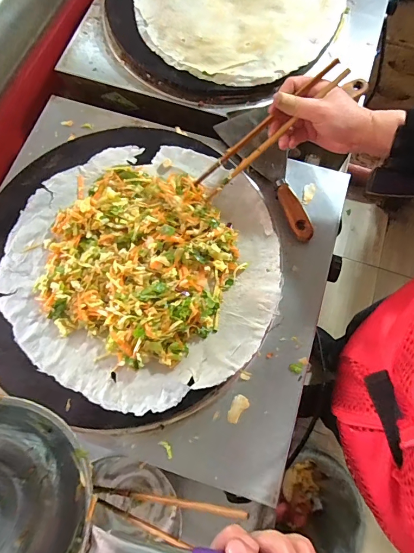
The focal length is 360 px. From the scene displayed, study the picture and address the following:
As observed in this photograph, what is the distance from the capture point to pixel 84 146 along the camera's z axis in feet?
1.694

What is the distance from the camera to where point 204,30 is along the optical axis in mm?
507

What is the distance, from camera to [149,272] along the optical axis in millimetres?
457

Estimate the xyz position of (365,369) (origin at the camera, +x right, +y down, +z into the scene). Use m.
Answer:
(0.180, 0.101, 0.407)

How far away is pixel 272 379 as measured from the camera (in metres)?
0.467

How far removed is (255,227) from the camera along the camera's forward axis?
471 millimetres

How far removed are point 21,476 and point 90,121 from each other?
1.497 ft

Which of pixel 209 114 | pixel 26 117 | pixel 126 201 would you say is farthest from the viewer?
pixel 26 117

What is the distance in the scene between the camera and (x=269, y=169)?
509 mm

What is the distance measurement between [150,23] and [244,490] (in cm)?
65.7

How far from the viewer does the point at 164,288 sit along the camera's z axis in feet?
1.468

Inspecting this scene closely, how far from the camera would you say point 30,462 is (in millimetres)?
361

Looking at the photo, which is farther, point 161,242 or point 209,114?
point 209,114

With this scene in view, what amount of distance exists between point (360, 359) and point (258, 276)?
0.504ft

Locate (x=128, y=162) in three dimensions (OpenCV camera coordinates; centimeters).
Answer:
(-10.9, -16.4, 49.8)

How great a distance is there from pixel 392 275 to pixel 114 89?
111.5cm

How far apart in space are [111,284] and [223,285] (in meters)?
0.138

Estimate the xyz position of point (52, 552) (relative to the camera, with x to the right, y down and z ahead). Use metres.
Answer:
(-0.119, 0.213, 0.328)

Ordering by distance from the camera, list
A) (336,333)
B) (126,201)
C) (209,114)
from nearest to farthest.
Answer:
1. (126,201)
2. (209,114)
3. (336,333)

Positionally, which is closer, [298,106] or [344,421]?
[298,106]

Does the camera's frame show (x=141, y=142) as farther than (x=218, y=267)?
Yes

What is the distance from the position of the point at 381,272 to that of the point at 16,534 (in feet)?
4.040

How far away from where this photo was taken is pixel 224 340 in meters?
0.449
